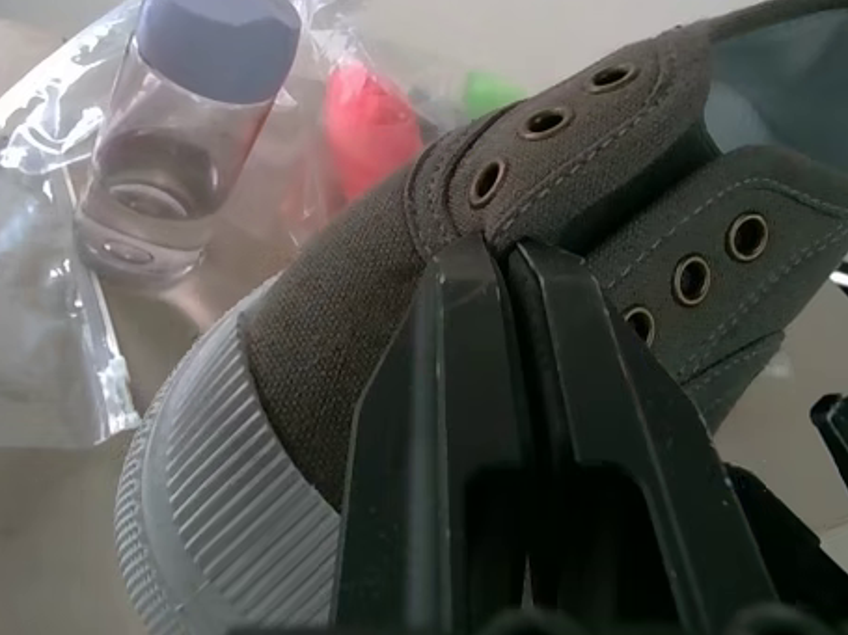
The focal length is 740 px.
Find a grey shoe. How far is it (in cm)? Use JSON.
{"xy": [712, 161], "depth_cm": 11.2}
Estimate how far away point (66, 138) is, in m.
0.358
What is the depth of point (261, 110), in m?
0.290
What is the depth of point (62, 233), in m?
0.336
